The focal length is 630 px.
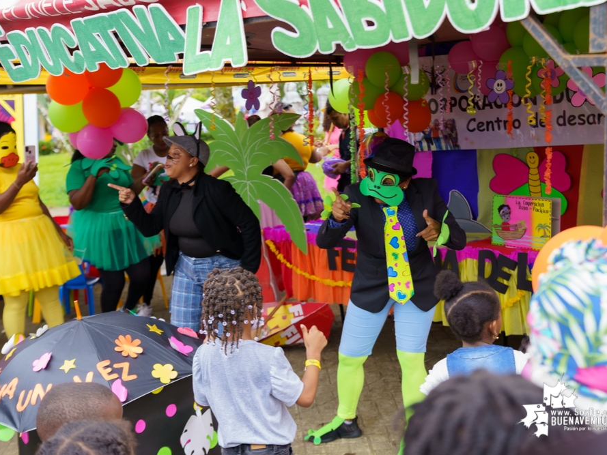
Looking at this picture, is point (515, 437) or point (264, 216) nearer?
point (515, 437)

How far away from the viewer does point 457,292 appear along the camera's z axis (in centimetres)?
254

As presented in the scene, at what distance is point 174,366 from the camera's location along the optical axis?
257 centimetres

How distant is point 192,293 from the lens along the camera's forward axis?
3855mm

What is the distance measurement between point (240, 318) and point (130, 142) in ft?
9.67

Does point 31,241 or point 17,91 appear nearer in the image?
point 31,241

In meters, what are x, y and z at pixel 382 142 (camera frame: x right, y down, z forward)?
(0.43, -0.46, 3.43)

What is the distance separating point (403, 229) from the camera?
3.39 meters

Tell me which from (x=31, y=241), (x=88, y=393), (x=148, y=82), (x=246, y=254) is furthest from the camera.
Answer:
(x=148, y=82)

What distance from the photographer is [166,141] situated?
13.3 feet

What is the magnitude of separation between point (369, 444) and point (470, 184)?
8.50ft

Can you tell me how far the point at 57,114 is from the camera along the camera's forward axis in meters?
4.50

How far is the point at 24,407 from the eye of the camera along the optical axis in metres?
2.35

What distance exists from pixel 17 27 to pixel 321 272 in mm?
2889

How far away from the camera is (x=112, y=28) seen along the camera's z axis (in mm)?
3140

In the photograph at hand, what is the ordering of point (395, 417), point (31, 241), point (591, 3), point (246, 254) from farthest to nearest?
point (31, 241) → point (246, 254) → point (591, 3) → point (395, 417)

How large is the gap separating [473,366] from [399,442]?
4.48 ft

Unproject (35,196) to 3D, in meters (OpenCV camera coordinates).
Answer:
(-2.10, -0.24, 4.91)

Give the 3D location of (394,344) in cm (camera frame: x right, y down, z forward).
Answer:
(75, 96, 516)

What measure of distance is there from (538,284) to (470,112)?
3117 millimetres

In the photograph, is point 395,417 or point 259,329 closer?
point 395,417

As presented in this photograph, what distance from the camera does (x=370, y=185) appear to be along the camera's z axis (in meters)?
3.39

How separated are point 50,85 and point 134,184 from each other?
162cm
